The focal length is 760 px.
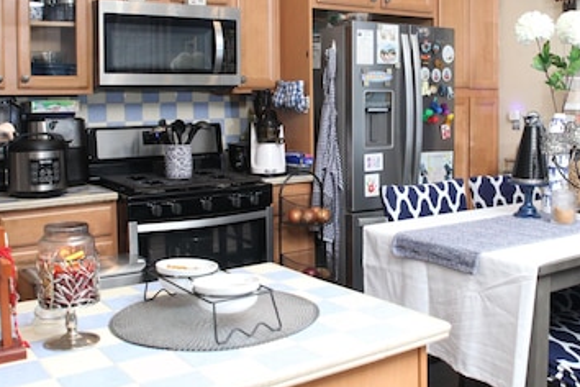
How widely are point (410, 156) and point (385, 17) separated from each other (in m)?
0.91

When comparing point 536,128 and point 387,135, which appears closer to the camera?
point 536,128

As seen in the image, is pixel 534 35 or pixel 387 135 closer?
pixel 534 35

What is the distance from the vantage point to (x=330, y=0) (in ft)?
13.1

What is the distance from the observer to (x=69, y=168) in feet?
11.8

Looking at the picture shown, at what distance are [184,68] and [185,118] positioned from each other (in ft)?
1.53

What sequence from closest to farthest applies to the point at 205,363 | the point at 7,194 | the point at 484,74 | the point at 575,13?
the point at 205,363 < the point at 575,13 < the point at 7,194 < the point at 484,74

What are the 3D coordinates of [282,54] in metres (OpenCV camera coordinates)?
(-0.04, -0.77, 4.17)

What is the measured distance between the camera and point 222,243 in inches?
145

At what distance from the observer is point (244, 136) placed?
14.4 ft

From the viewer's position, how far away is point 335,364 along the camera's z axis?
4.67ft

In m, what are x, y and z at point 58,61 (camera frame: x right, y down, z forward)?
(-1.07, -0.62, 3.63)

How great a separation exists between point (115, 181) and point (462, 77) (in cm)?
213

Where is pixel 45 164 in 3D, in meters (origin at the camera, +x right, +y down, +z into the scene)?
(-1.03, -0.13, 3.35)

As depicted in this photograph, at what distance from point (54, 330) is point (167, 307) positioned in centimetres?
24

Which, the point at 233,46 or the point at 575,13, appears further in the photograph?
the point at 233,46

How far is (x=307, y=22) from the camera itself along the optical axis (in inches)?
155

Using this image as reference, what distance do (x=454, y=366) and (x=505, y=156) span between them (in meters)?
2.69

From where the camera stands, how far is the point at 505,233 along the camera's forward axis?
2.46 m

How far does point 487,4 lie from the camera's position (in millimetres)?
4628

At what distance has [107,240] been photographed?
137 inches

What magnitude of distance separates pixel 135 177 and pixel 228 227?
56 cm

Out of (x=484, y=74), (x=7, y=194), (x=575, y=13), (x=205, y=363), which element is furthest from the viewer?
(x=484, y=74)
